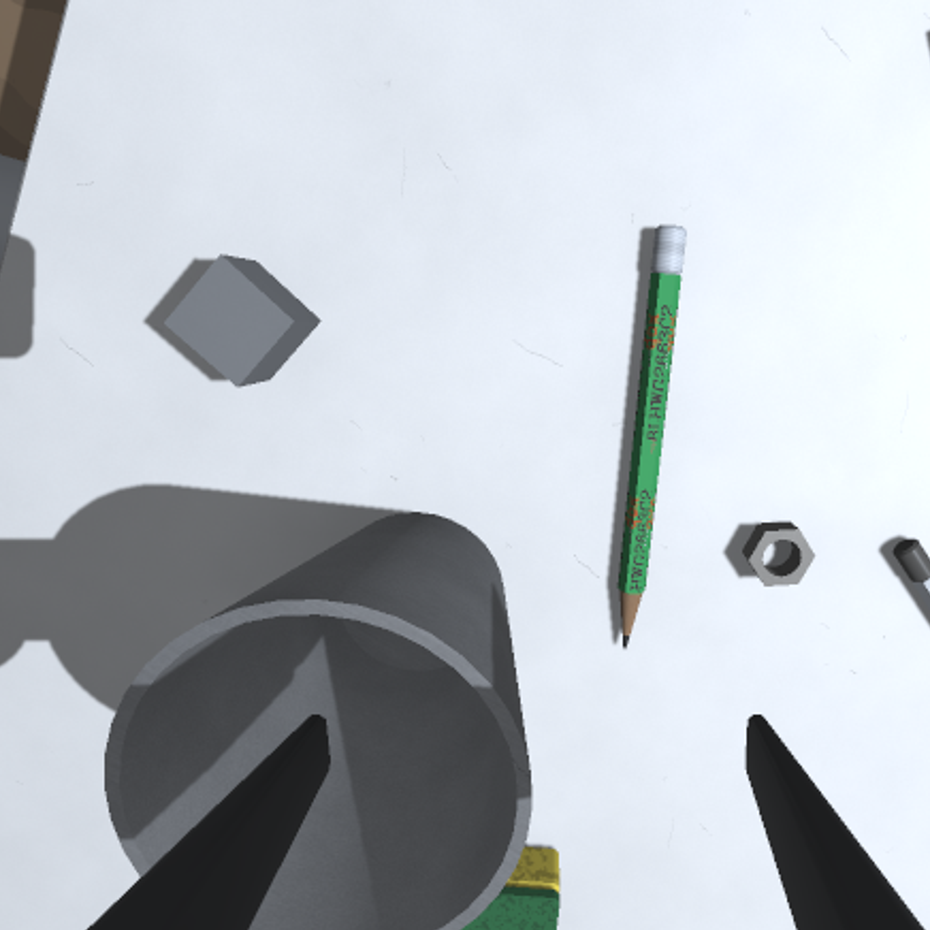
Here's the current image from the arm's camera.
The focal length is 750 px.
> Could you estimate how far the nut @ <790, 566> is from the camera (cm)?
About 25.4 cm.
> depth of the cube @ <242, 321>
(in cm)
20.9 cm or so.
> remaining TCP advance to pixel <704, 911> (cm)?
11.8 cm forward.
